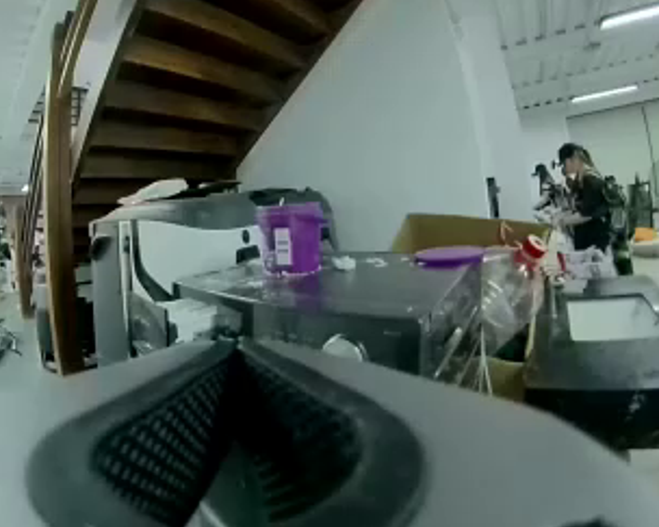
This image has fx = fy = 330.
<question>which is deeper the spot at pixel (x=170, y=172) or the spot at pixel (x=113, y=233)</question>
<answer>The spot at pixel (x=170, y=172).</answer>
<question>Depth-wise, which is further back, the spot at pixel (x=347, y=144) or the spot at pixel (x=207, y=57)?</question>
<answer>The spot at pixel (x=347, y=144).</answer>
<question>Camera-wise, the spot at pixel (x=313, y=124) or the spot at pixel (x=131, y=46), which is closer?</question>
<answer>The spot at pixel (x=131, y=46).</answer>
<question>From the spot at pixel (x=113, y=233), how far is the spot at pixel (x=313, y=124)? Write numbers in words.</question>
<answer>One hundred forty-five centimetres.</answer>
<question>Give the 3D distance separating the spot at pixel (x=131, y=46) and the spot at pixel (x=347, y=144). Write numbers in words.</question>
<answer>One hundred thirty-five centimetres.</answer>
